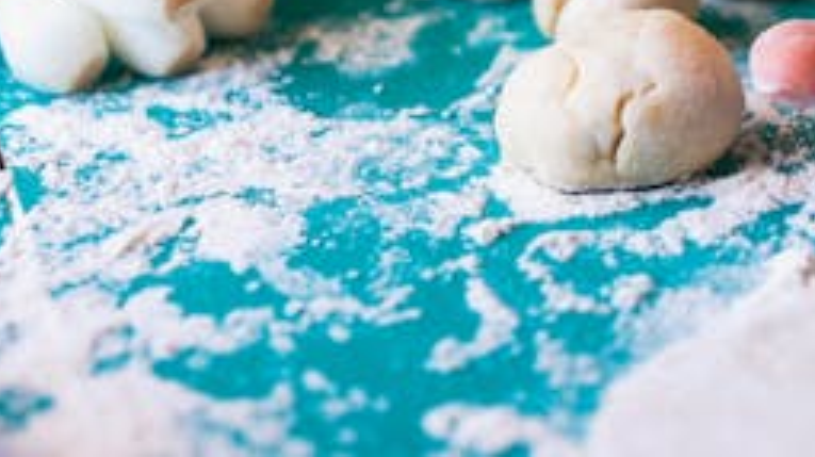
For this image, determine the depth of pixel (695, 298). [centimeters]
About 54.3 centimeters
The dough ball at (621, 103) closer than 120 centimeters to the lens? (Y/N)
Y
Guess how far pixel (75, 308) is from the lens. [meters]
About 0.545 meters
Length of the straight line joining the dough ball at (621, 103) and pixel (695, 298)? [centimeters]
About 5.3 centimeters
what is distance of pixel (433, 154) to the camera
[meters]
About 0.601 meters
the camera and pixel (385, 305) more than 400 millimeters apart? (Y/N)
Y
